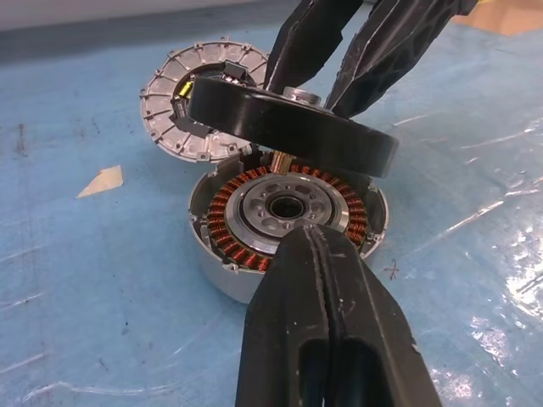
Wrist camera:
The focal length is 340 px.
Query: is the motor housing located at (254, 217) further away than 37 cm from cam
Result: nope
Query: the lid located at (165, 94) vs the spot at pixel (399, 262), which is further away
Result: Of the pair the lid located at (165, 94) and the spot at pixel (399, 262), the one farther out is the lid located at (165, 94).
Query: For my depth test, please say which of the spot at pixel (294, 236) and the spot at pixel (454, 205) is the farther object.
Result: Between the spot at pixel (454, 205) and the spot at pixel (294, 236), the one that lies farther from the camera is the spot at pixel (454, 205).
